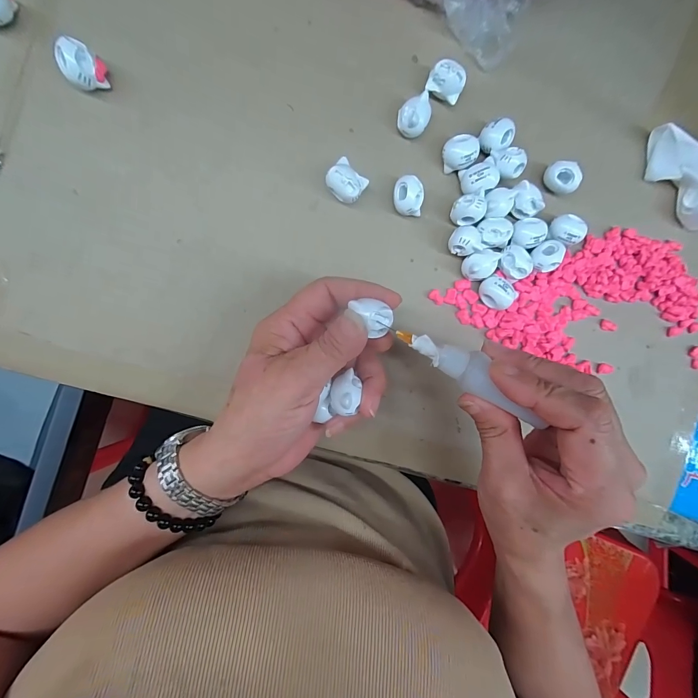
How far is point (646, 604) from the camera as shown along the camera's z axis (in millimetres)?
602

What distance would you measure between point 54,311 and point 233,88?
7.52 inches

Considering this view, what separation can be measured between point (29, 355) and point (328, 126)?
0.255 metres

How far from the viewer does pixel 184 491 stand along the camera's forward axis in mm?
198

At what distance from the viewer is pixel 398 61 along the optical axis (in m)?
0.257

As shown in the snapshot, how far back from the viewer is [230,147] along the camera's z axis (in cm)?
23.9

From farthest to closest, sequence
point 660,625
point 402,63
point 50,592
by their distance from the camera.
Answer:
point 660,625
point 402,63
point 50,592

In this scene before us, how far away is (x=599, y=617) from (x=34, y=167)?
2.997ft

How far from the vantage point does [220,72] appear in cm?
23.9

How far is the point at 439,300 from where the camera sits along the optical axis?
0.264 m

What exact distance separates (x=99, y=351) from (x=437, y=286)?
9.42 inches

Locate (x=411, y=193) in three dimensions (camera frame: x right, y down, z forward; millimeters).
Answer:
(43, -106, 240)

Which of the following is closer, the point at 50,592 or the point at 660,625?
the point at 50,592

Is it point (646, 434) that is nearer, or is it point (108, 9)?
point (108, 9)

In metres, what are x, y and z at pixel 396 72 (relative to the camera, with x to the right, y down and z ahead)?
(0.034, -0.202, 0.256)

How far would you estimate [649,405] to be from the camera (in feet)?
0.980

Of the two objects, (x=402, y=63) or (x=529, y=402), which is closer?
(x=529, y=402)

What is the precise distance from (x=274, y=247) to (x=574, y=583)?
715mm

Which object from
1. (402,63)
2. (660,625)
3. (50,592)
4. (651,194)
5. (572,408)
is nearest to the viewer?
(572,408)

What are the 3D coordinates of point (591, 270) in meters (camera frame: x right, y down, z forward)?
(0.190, -0.062, 0.275)

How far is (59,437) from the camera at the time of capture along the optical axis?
349mm

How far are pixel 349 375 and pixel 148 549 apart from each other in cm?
17.3

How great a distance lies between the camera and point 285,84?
0.243 metres
